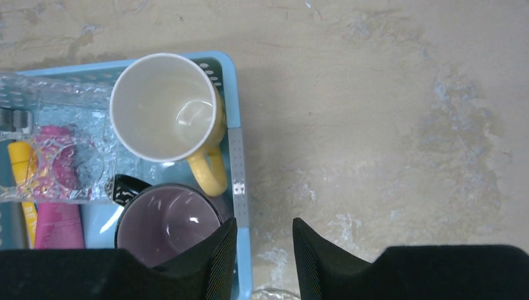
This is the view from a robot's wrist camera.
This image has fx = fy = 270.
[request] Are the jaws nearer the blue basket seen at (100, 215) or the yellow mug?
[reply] The yellow mug
